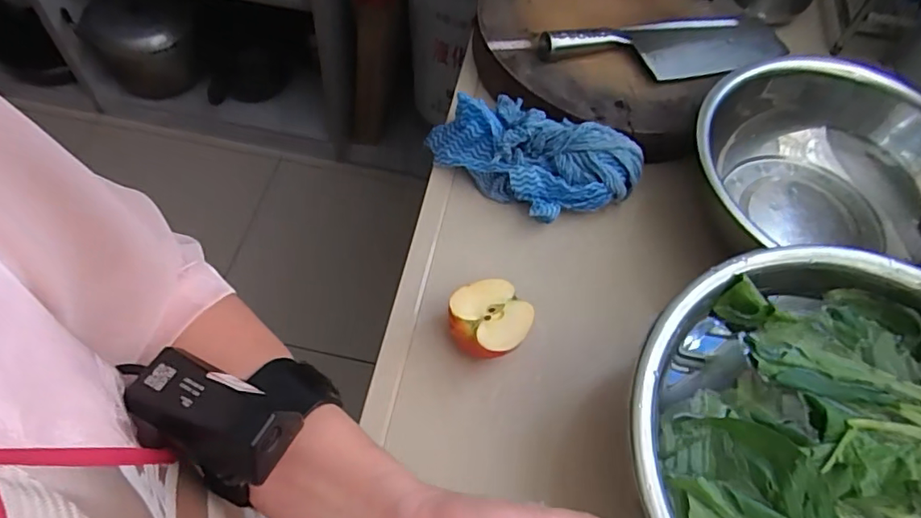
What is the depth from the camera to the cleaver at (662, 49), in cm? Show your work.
Edge pixels: (545, 57), (777, 37)
Real size parallel to the image plane ≈ 29.3 cm
Size in pixels = √((777 − 545)² + (57 − 37)²) = 233 px
Focal length ≈ 540 px
Depth = focal length × real size / size in pixels = 540 × 29.3 / 233 = 67.9 cm
